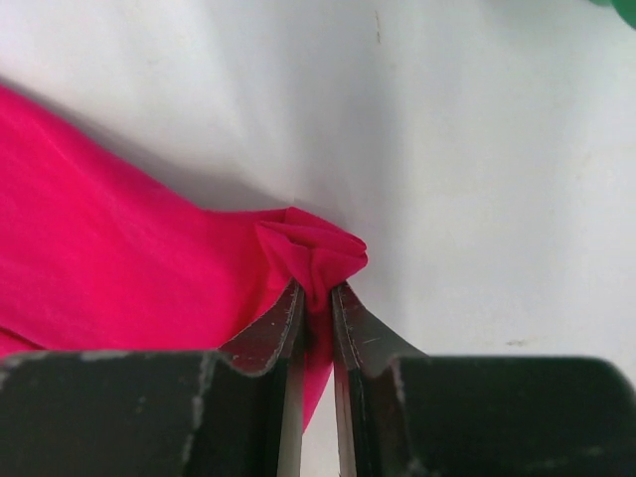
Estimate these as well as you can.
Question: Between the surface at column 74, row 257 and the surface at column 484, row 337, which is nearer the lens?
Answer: the surface at column 484, row 337

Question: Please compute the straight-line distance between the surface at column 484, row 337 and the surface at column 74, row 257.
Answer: 18.5 centimetres

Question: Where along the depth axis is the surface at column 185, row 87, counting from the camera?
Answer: 14.3 centimetres

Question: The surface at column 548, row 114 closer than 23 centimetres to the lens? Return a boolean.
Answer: true

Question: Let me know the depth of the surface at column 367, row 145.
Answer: 13.7 centimetres

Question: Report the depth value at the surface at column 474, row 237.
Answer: 14.1 centimetres

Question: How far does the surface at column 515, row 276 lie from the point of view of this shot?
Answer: 14.4 centimetres

